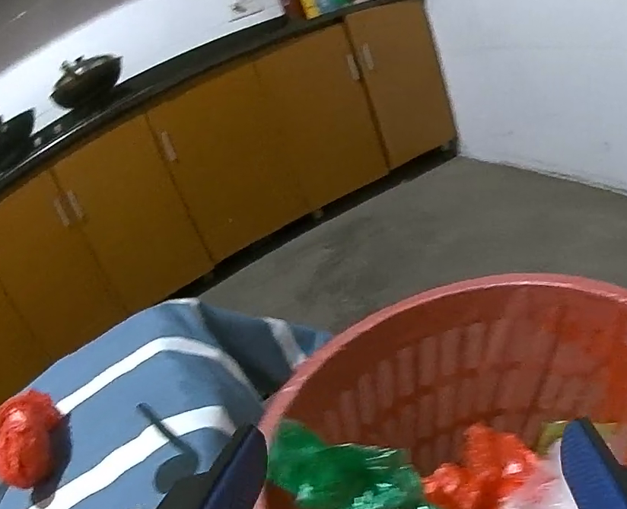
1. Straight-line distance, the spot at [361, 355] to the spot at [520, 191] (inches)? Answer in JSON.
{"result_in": 55.1}
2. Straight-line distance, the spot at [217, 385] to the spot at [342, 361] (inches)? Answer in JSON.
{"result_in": 4.6}
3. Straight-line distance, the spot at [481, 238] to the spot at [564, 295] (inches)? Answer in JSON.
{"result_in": 43.3}
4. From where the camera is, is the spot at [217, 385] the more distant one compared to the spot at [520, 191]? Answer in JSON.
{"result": false}
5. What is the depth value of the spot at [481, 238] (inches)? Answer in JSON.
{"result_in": 52.7}
